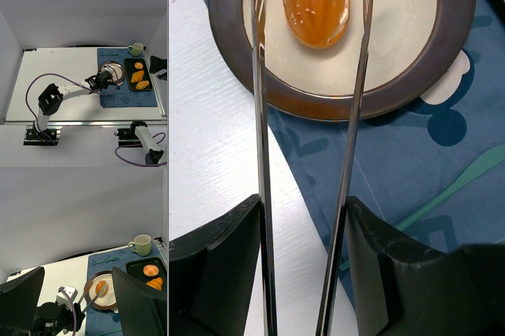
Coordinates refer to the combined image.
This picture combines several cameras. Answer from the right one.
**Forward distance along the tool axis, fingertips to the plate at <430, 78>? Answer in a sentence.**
The plate at <430, 78> is 11.7 cm ahead.

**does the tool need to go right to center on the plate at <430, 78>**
yes

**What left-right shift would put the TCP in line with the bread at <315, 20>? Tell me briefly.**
From here, 0.6 cm to the right.

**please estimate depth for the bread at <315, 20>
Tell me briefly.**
Somewhere near 21.9 cm.

